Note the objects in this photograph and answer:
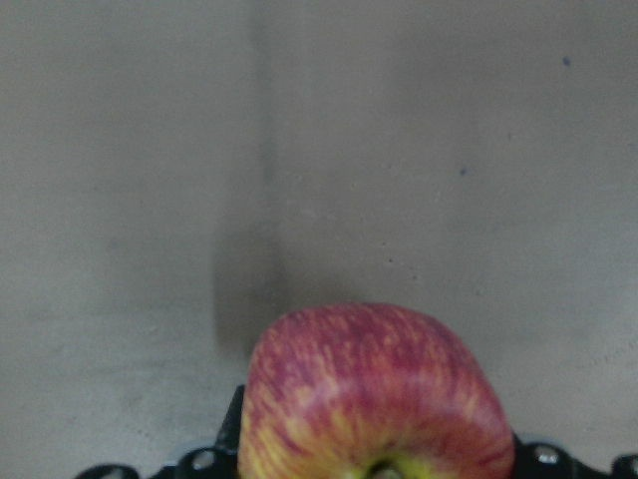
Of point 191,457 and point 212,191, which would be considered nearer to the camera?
point 191,457

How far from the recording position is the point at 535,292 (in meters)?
0.151

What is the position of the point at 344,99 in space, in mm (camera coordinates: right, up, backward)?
(6, 42, -141)

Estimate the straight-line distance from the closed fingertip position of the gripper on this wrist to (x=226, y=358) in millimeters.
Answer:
49

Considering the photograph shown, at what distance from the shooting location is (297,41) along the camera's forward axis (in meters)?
0.138

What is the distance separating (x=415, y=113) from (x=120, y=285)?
106mm

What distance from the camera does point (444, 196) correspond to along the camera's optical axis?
0.478 feet

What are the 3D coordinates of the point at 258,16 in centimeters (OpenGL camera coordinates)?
(-2.0, 6.5, -13.7)

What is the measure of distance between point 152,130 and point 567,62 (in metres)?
0.130

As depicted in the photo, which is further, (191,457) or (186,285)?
(186,285)

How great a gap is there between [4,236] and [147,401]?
0.067 m

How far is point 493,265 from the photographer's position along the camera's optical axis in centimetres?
14.9

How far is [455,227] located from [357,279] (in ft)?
0.116

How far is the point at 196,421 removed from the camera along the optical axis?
0.148 metres

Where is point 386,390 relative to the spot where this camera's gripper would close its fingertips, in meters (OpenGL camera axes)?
(0.002, 0.029, 0.066)

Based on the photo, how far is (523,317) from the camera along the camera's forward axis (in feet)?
0.497

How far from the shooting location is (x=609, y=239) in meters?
0.151

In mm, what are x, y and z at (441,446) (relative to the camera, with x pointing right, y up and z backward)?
(24, -44, -96)

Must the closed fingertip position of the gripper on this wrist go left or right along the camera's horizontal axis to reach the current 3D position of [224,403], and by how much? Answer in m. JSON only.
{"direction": "left", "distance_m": 0.043}

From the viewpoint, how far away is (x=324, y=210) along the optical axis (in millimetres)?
144

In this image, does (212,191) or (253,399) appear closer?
(253,399)

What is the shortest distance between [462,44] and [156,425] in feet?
0.505

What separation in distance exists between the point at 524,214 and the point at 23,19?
0.533 ft

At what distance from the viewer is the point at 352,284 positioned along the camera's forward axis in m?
0.147
